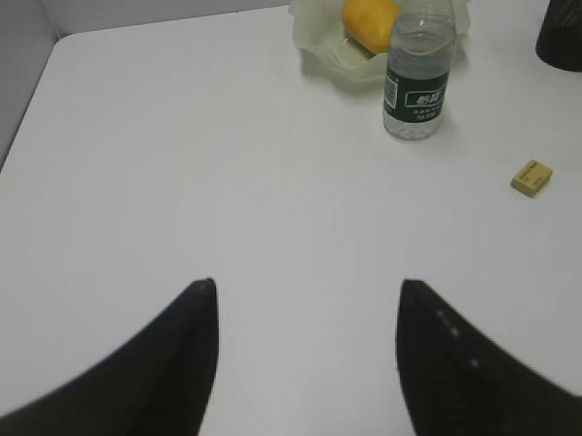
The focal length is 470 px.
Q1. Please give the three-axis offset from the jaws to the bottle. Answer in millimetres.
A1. Right: 104 millimeters, then up: 37 millimeters, then forward: 329 millimeters

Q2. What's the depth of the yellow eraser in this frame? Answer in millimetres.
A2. 426 millimeters

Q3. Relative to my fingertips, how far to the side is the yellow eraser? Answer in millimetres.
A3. Right: 203 millimeters

